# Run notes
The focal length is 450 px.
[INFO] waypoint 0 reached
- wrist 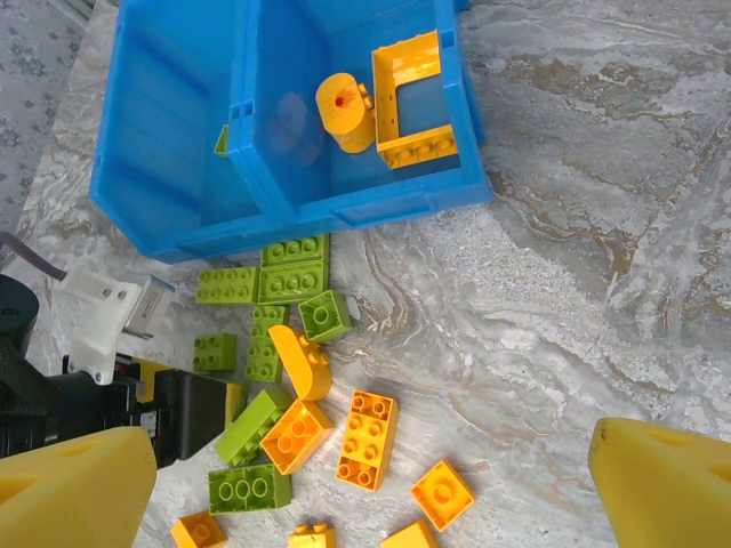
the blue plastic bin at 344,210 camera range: 327mm
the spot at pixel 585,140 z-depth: 321mm
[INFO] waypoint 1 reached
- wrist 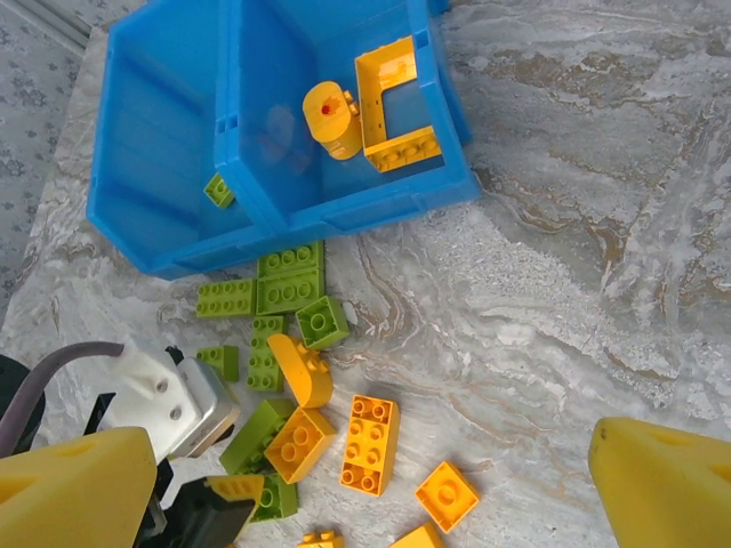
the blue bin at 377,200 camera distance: 314mm
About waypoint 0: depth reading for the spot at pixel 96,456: 77mm
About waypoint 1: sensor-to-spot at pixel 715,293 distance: 260mm
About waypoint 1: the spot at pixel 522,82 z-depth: 346mm
